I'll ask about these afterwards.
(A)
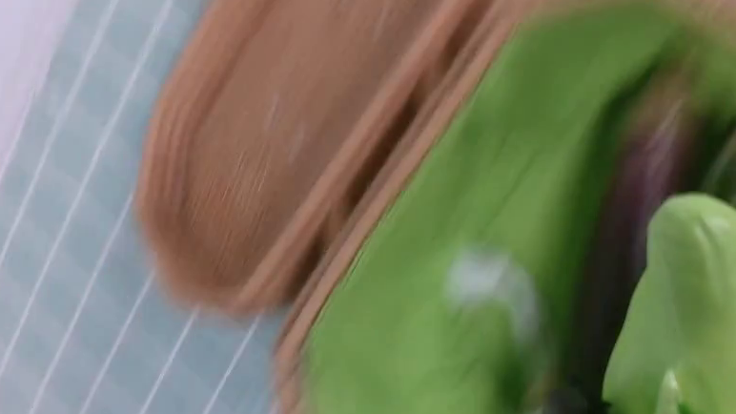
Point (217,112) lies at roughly 0.481 metres from the camera.
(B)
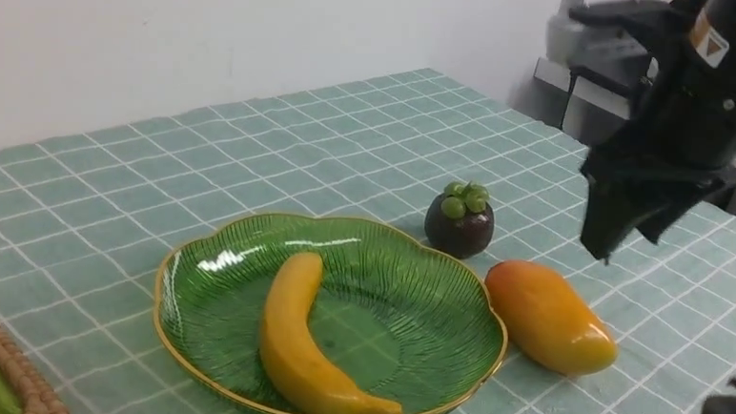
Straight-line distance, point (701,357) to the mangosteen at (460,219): 0.249 metres.
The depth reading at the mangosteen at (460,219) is 0.793 metres.
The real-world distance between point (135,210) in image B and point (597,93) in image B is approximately 0.971 metres.
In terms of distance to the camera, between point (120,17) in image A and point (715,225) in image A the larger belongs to point (120,17) in image A.
